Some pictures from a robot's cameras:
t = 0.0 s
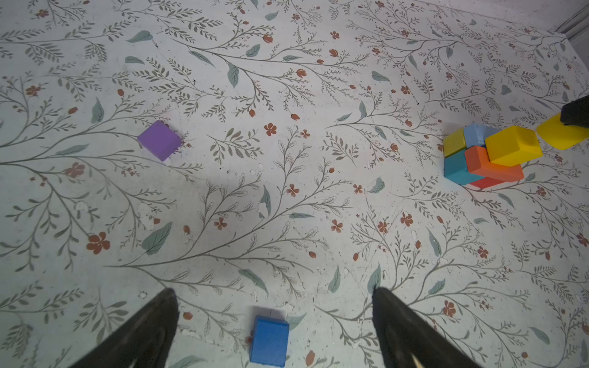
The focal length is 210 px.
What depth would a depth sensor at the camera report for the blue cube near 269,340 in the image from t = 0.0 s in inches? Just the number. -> 7
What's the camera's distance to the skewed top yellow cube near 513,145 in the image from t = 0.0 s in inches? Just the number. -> 9
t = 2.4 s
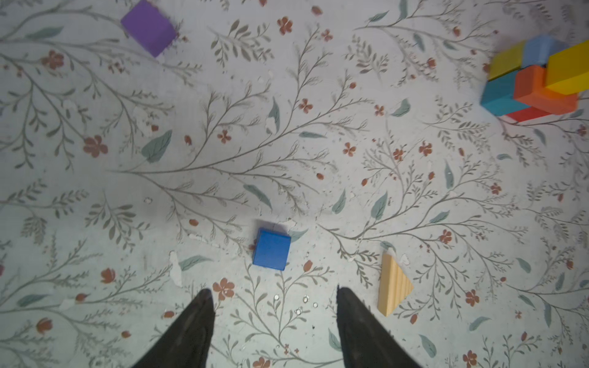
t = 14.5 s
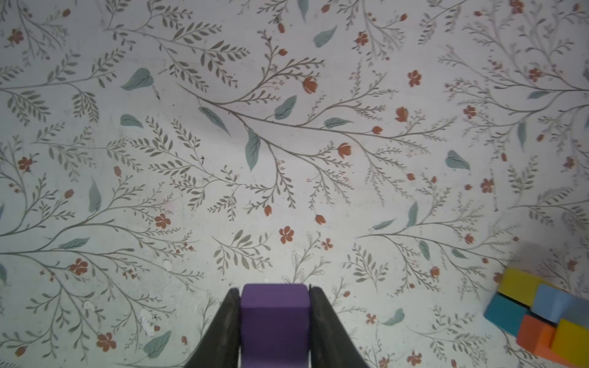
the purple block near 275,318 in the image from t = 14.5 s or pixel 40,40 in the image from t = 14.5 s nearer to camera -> purple block near 275,318 in the image from t = 14.5 s
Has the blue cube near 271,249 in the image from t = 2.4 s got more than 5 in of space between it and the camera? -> yes
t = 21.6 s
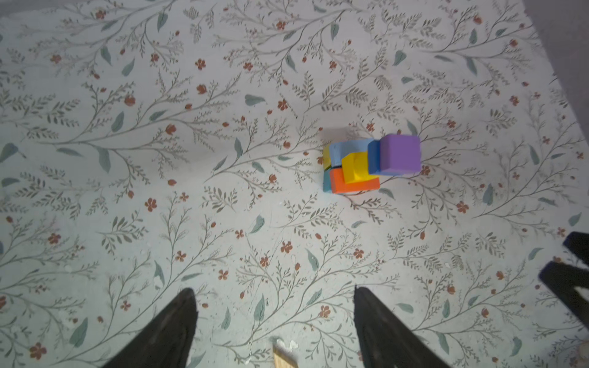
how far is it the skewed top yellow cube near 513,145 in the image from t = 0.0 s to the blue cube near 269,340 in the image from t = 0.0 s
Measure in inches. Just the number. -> 13
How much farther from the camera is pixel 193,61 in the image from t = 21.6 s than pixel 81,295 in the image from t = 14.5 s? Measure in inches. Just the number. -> 5
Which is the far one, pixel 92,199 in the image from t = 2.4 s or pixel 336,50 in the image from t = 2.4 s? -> pixel 336,50 in the image from t = 2.4 s
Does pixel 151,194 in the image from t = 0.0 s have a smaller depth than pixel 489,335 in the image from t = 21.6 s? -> yes
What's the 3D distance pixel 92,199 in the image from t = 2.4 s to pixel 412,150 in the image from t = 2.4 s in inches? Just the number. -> 12
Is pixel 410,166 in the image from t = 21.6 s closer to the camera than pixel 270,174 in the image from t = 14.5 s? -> yes
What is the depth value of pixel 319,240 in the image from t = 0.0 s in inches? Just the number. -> 9
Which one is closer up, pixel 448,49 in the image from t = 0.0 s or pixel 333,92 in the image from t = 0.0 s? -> pixel 333,92 in the image from t = 0.0 s
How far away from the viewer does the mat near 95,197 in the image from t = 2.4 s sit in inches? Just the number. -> 7
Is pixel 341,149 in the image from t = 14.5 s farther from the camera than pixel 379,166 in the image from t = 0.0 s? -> no
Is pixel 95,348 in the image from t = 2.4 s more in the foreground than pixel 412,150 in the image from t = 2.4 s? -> yes
